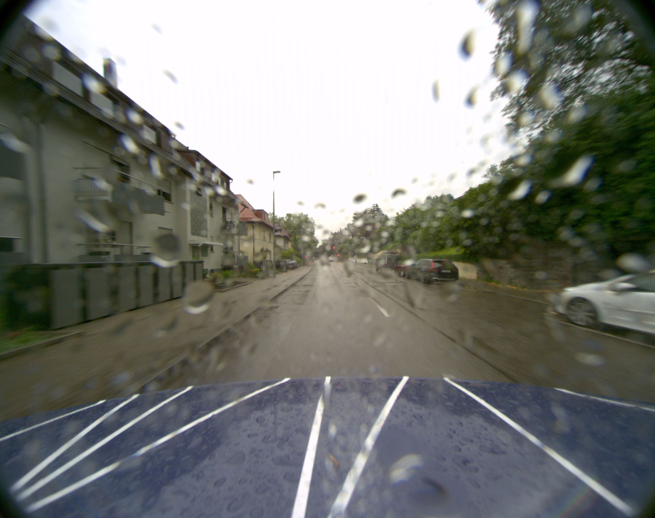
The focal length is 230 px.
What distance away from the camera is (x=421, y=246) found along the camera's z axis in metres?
25.6

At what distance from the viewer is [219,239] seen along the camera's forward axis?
19.4m

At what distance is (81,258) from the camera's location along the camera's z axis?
867cm

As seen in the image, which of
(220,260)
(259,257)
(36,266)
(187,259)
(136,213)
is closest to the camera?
(36,266)

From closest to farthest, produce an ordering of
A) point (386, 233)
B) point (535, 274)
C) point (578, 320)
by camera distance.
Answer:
point (578, 320)
point (535, 274)
point (386, 233)

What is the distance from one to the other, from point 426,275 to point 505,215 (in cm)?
466

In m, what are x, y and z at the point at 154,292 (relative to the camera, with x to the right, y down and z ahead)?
(-5.52, 0.98, 7.27)

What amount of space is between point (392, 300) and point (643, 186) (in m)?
8.35

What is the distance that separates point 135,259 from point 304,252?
133ft

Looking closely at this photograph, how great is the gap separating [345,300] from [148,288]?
7029 mm

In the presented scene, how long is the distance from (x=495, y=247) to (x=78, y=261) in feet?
69.6

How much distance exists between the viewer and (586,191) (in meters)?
8.50

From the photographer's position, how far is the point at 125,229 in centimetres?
1072

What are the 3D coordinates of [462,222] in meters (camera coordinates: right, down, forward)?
(8.11, -2.36, 13.96)

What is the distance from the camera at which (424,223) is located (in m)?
37.1

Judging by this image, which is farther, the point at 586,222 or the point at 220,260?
the point at 220,260

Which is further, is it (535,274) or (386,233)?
(386,233)

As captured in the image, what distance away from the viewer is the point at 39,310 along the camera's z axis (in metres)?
4.43

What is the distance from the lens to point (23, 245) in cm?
709

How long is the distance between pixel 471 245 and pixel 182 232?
673 inches

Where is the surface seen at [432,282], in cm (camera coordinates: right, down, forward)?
(579, 116, 1283)

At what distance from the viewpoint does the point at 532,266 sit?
482 inches
